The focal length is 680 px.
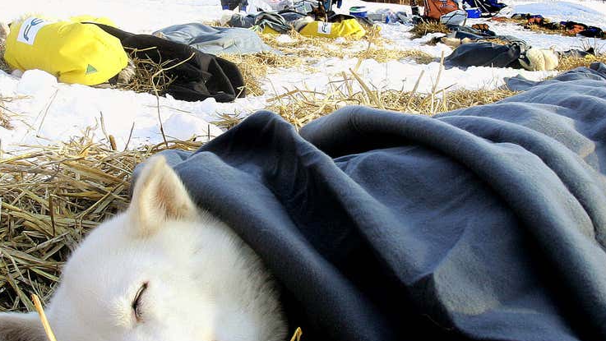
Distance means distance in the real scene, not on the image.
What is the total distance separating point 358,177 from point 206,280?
1.54ft

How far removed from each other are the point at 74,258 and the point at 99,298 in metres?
0.26

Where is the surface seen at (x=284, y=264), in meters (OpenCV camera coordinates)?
(-0.04, 0.20, 1.50)

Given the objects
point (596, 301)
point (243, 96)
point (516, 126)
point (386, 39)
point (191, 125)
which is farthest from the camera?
point (386, 39)

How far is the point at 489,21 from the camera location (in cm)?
2092

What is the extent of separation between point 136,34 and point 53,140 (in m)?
3.66

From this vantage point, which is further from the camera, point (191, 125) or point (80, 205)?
point (191, 125)

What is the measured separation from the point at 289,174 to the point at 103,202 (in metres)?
0.80

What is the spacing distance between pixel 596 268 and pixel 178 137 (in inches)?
94.7

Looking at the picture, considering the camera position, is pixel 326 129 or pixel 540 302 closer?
pixel 540 302

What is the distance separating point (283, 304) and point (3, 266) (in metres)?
0.85

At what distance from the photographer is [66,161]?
2.43m

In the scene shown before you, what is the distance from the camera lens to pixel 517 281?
146cm

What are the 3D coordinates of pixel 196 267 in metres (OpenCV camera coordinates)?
(-0.24, 0.21, 1.53)

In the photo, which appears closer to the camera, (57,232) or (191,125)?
(57,232)

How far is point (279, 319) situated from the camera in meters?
1.62

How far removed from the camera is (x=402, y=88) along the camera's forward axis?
14.9 ft

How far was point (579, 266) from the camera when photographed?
1.40 m

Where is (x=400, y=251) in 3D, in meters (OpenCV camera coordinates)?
(0.20, 0.16, 1.42)

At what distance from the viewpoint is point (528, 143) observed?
5.70 feet

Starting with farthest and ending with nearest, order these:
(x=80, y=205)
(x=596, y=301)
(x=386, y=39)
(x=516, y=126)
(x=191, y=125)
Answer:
(x=386, y=39)
(x=191, y=125)
(x=80, y=205)
(x=516, y=126)
(x=596, y=301)

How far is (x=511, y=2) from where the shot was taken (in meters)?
40.5

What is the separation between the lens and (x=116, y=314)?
1.42 meters
